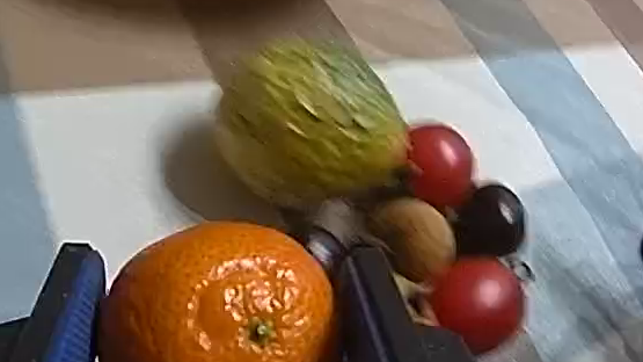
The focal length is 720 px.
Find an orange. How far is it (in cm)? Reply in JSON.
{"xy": [220, 335], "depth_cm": 10.3}
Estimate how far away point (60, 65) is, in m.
0.21
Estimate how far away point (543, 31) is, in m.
0.33
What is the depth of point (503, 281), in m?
0.18
